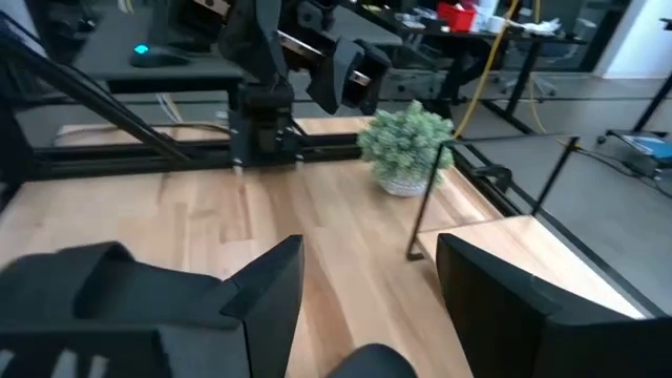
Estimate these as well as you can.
In order to align with the small green plant, should the arm translate left or right?
(A) right (B) left
Answer: (A)
How much more forward travel do the fingers need to be level with the small green plant?
(A) 11 centimeters (B) 77 centimeters (C) 40 centimeters (D) 21 centimeters
Answer: (C)
